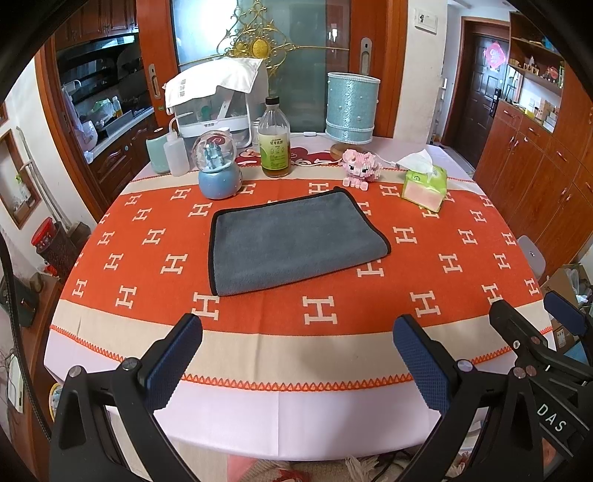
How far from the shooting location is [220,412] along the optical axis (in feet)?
0.745

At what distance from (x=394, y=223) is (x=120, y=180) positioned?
1.731 meters

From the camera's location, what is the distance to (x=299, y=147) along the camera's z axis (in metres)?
0.665

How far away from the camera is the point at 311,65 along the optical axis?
1.938ft

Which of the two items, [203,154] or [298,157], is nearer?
[203,154]

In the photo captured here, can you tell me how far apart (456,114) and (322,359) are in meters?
3.537

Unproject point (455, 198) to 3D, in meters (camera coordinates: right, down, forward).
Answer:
(0.436, -0.143, 0.498)

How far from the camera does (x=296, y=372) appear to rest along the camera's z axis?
26.5 centimetres

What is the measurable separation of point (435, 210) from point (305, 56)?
2.118ft

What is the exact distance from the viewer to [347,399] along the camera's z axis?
239 mm

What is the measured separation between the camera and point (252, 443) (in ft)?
0.664

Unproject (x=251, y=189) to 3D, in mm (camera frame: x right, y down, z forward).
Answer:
(-101, -146, 516)

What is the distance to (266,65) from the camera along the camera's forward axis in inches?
22.69

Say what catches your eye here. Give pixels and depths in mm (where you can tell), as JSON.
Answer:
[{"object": "pink block pig", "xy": [359, 167], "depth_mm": 475}, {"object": "orange patterned tablecloth", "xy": [370, 315], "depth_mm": 313}, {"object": "glass bottle", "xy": [275, 141]}, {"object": "snow globe", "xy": [219, 167], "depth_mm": 449}, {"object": "green tissue pack", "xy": [424, 185], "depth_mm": 433}, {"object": "blue cylindrical lamp", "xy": [352, 108], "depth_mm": 465}]

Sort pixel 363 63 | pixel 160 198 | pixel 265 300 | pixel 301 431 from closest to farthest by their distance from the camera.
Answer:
pixel 301 431 < pixel 265 300 < pixel 160 198 < pixel 363 63

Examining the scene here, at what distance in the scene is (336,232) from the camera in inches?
15.85

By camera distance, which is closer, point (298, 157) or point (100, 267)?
point (100, 267)

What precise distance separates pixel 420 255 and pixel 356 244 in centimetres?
13.2
